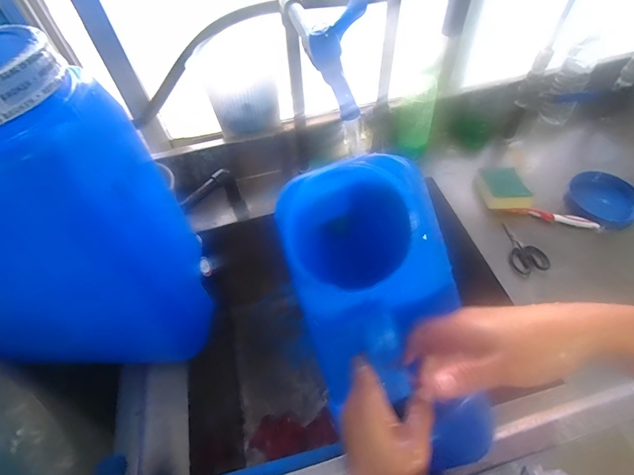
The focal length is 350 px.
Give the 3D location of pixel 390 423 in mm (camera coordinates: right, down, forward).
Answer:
(58, 146, 283)

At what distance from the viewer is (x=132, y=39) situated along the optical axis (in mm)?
618

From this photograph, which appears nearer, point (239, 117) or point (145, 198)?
point (145, 198)

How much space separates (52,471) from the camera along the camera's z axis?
0.515 meters

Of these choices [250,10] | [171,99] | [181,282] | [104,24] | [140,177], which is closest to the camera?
[140,177]

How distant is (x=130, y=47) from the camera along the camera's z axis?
62.5 centimetres

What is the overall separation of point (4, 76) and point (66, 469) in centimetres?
54.1

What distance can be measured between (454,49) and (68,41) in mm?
745

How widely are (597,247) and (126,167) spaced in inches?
28.76

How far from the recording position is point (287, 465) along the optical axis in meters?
0.509

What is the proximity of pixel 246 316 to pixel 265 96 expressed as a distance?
0.522m

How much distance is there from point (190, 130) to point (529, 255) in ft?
2.405

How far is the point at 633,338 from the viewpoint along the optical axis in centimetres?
24.6

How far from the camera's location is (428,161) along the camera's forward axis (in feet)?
2.510

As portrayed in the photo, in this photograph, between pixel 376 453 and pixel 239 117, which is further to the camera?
pixel 239 117

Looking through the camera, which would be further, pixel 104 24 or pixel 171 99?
pixel 171 99

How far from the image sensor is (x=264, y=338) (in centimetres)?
87.3

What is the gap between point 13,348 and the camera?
456 millimetres

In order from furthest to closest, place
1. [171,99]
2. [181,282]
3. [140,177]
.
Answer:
[171,99], [181,282], [140,177]

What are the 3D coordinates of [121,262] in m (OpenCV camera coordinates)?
(-0.185, 0.023, 0.333)

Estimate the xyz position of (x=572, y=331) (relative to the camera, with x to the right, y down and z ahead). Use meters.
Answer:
(0.177, 0.065, 0.247)

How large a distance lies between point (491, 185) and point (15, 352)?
798 mm

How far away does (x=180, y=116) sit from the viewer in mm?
760
